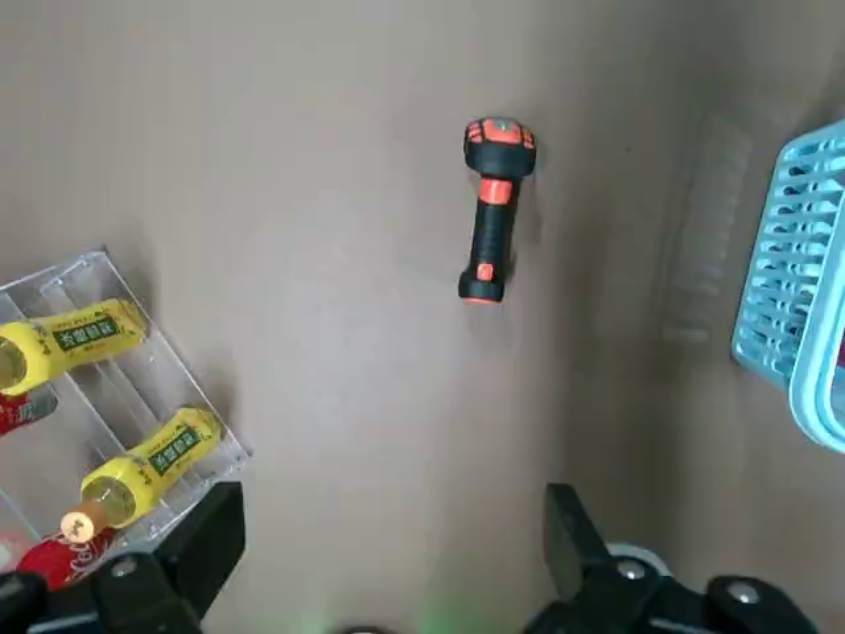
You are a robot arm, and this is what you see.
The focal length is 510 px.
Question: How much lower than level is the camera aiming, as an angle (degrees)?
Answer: 80 deg

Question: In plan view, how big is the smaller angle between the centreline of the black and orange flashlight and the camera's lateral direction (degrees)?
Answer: 89 deg

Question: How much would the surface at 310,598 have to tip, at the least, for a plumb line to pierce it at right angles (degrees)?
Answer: 0 deg

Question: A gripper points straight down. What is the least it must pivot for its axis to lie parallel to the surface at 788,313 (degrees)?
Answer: 6 deg

